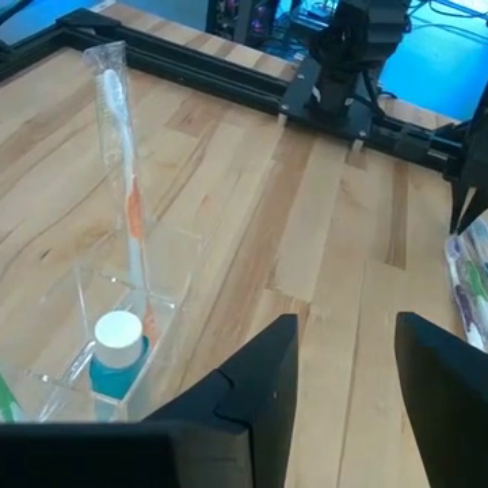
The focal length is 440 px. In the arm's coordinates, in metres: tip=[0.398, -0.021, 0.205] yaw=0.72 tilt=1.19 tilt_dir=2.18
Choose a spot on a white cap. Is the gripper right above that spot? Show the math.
White cap: pixel (117, 326)
Going straight down, the gripper lands: below the image
Gap right in the image ≈ -0.082 m
Gap up in the image ≈ 0.069 m
Image right, in the arm's axes = (cos(yaw), sin(yaw)) = (cos(0.72), sin(0.72)) = (0.752, 0.659)
Image up, in the arm's axes = (-sin(yaw), cos(yaw)) = (-0.659, 0.752)
Move = gap right × image right + gap up × image up = -0.082 × (0.752, 0.659) + 0.069 × (-0.659, 0.752) = (-0.107, -0.002) m
Target = tip + move = (0.398, -0.021) + (-0.107, -0.002) = (0.291, -0.023) m
Length of the move = √((-0.107)² + (-0.002)²) = 0.107 m
Lined up (within 0.02 m)? 0.107 ≥ 0.02, so no
